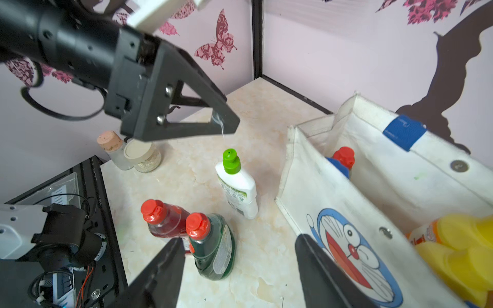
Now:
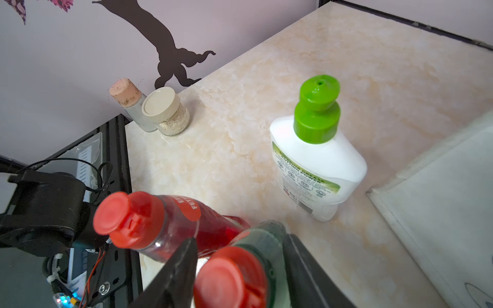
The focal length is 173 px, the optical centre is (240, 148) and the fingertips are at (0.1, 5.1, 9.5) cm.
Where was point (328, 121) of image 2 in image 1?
[235, 164]
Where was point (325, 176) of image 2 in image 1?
[239, 189]
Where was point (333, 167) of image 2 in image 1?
[241, 184]
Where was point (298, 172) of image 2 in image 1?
[229, 188]
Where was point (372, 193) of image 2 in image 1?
[276, 199]
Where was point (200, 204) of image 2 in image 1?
[180, 207]
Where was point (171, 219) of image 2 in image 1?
[169, 212]
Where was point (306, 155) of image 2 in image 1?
[230, 180]
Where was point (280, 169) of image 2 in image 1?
[223, 189]
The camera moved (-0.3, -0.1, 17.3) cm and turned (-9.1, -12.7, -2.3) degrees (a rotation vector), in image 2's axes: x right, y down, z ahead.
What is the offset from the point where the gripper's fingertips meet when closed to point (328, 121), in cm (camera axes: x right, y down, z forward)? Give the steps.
Same point in image 1: (235, 164)
Lens distortion: small
Corrected for the turn = (235, 164) rotated by (9.1, 12.7, 2.3) degrees = (274, 137)
Shift in x = 274 - 328 = -54 px
Pixels from centre = 274 - 240 = 34 px
Depth = (focal length × move right - pixels from centre × move ahead) / shift = (173 × (-0.3) - 34 × 17.3) / (-54) = (-51.9 - 588.2) / (-54) = -640.1 / (-54) = 11.9 cm
Right of the camera = (x - centre x) × depth / focal length = (328 - 240) × 11.9 / 173 = 6.1 cm
Down from the camera = (y - centre y) × depth / focal length = (121 - 148) × 11.9 / 173 = -1.9 cm
Offset = (right, down, depth) - fingertips = (6.1, -1.9, 11.9) - (0.1, 5.1, 9.5) = (6.0, -7.0, 2.4) cm
Between the fingers? no
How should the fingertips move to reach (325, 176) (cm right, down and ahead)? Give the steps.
Same point in image 1: (239, 189)
Lens distortion: small
Corrected for the turn = (239, 189) rotated by (9.1, 12.7, 2.3) degrees = (276, 162)
Shift in x = 276 - 325 = -49 px
Pixels from centre = 276 - 240 = 36 px
Depth = (focal length × move right - pixels from centre × move ahead) / shift = (173 × (-0.3) - 36 × 17.3) / (-49) = (-51.9 - 622.8) / (-49) = -674.7 / (-49) = 13.8 cm
Right of the camera = (x - centre x) × depth / focal length = (325 - 240) × 13.8 / 173 = 6.8 cm
Down from the camera = (y - centre y) × depth / focal length = (176 - 148) × 13.8 / 173 = 2.2 cm
Offset = (right, down, depth) - fingertips = (6.8, 2.2, 13.8) - (0.1, 5.1, 9.5) = (6.7, -2.9, 4.3) cm
Between the fingers? no
